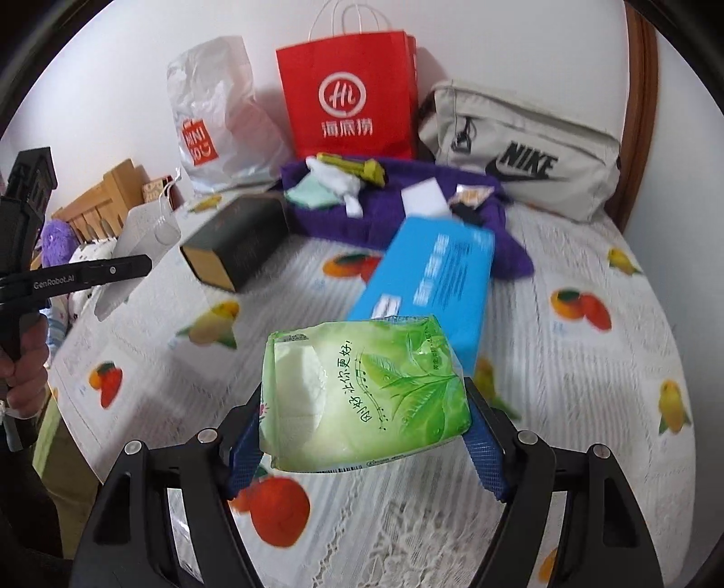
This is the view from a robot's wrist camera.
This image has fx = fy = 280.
Which one is more distant from the lens: pixel (408,182) or pixel (342,379)?

pixel (408,182)

Which one is more distant from the lens: pixel (365,385) or pixel (362,313)?

pixel (362,313)

Which one is more distant from the lens: pixel (385,506) or pixel (430,78)?

pixel (430,78)

Need depth of pixel (487,152) from the camera. In inches, please.

approx. 13.8 inches

Measure how far pixel (408,182) and pixel (430,78) are from each other. In inches, please.

approx. 9.9 inches

